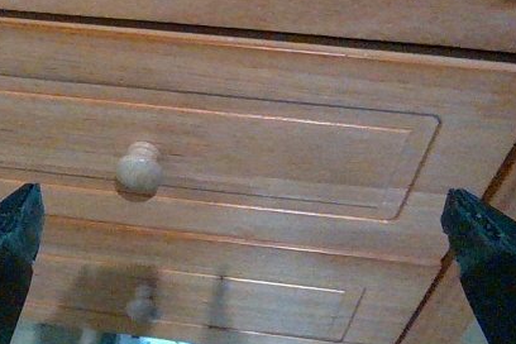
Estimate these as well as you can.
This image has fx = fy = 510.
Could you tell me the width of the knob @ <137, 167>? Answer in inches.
That'd be about 1.0 inches.
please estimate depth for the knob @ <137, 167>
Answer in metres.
Its depth is about 0.275 metres.
